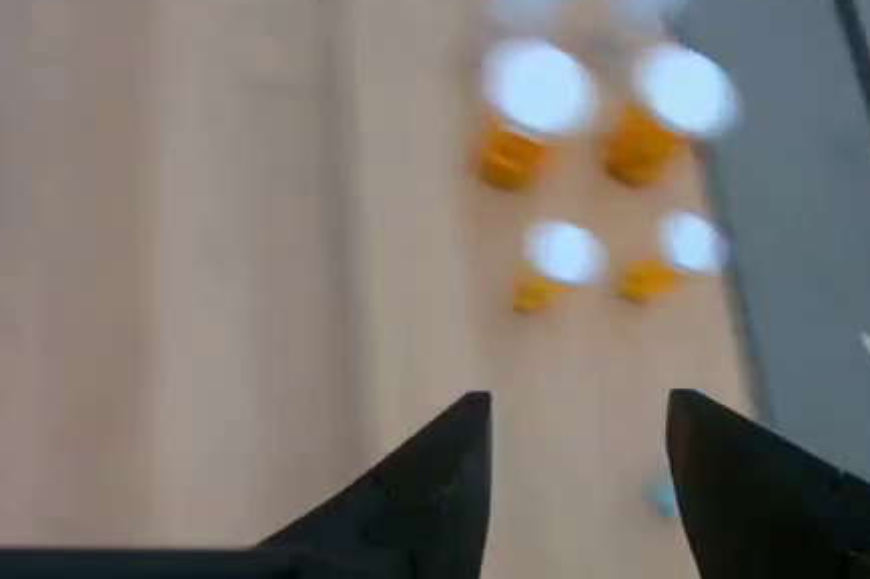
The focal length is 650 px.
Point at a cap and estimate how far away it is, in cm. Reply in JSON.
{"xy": [684, 89], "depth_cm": 29.8}
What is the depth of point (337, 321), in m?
0.341
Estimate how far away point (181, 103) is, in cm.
35.4
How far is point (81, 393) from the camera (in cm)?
30.3
